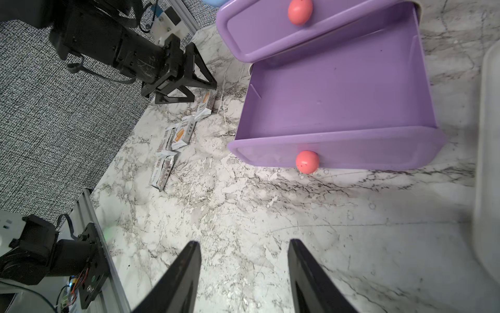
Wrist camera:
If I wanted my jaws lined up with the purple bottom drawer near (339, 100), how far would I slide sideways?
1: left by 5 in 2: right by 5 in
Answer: 2: right by 5 in
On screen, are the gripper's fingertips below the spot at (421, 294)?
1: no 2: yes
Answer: 1: no
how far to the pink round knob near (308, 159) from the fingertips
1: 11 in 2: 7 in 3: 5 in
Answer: 3: 5 in
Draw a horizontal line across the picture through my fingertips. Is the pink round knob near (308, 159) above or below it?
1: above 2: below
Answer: 1: above
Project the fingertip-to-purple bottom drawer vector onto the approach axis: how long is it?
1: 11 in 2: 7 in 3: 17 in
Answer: 2: 7 in
